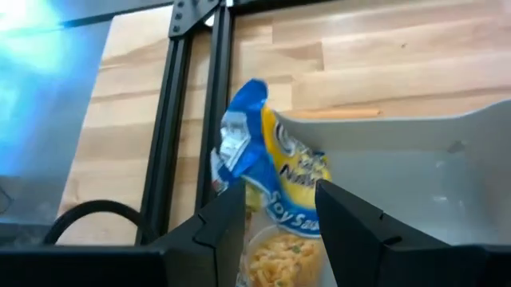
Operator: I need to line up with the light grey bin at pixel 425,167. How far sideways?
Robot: 13.0 cm to the right
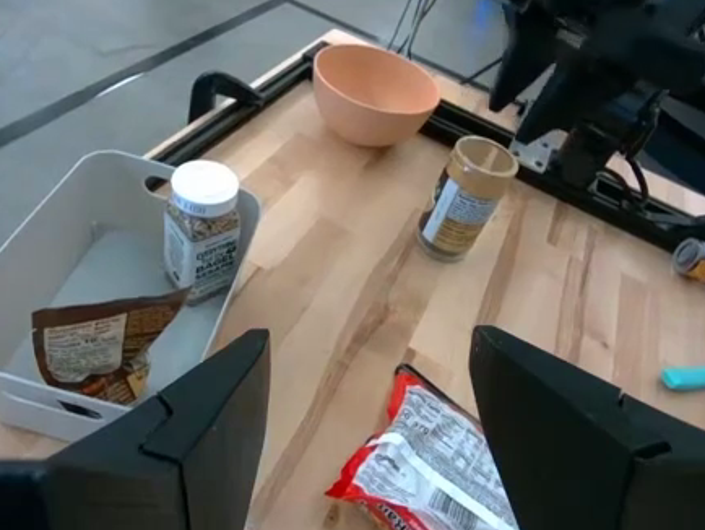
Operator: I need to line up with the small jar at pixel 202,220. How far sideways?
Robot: 9.3 cm to the left
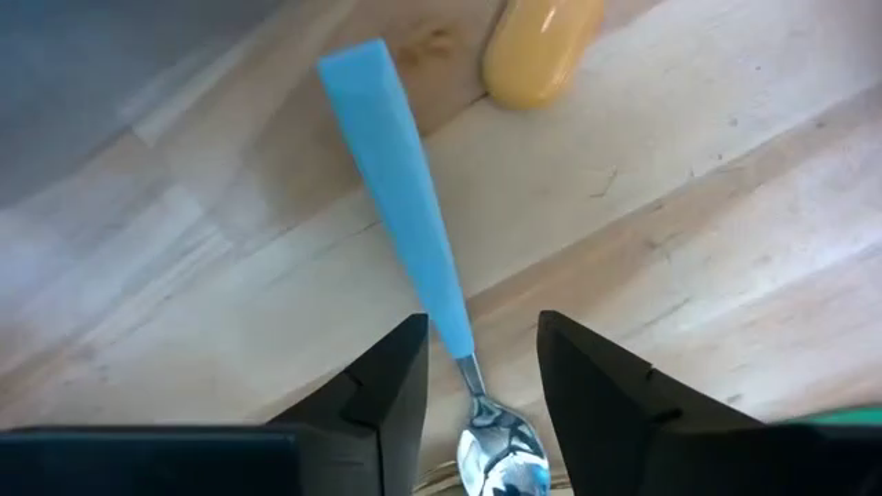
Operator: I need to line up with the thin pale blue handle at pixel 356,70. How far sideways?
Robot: 2.8 cm to the left
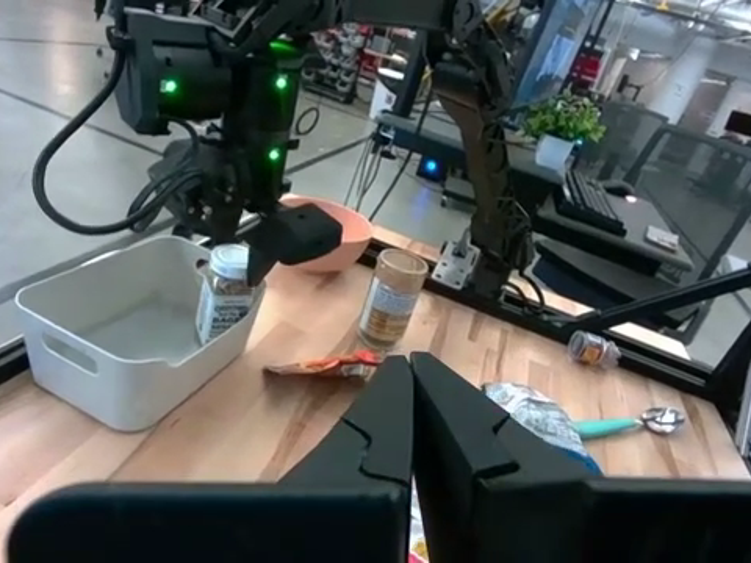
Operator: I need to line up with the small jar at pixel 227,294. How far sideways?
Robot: 14.0 cm to the left
